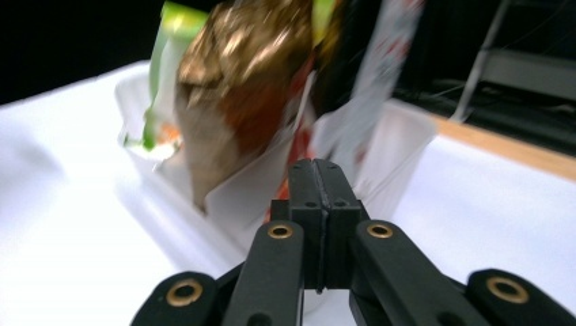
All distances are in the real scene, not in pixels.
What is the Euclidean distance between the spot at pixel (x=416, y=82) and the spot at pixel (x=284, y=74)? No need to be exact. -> The distance is about 1754 millimeters.
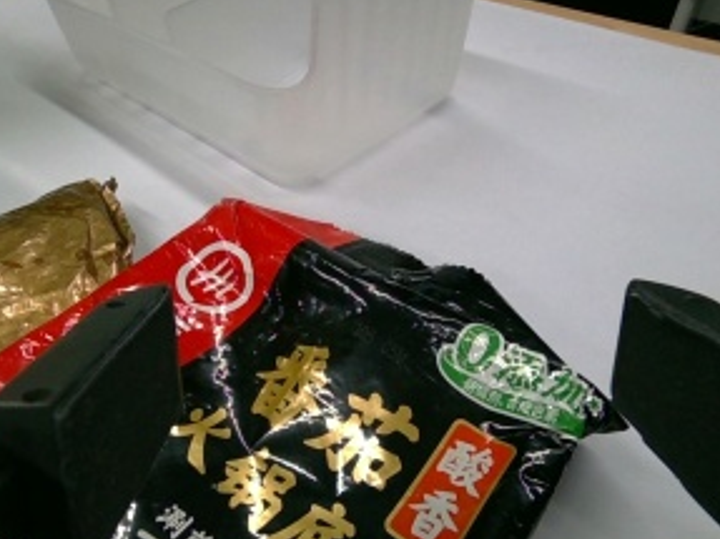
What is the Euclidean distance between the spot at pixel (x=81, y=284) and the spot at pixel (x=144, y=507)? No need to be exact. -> The distance is about 84 millimeters.
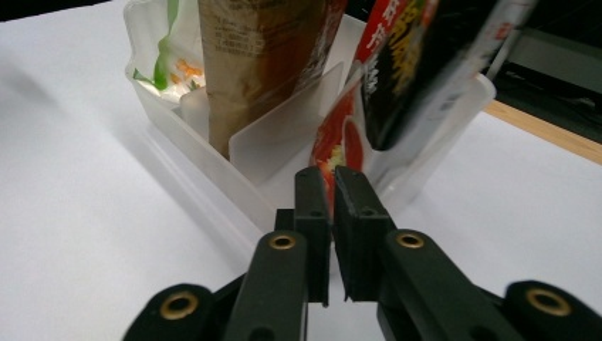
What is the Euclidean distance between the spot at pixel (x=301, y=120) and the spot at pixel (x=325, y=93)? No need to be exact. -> The distance is about 31 millimeters.
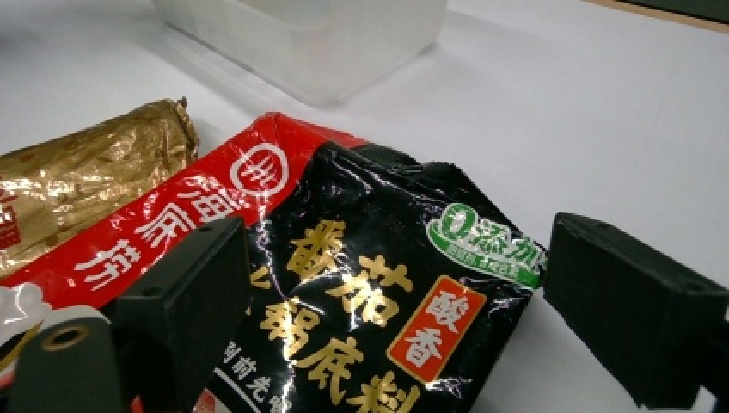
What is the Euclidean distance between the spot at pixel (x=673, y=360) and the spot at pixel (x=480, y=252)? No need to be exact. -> The distance is about 61 millimeters.
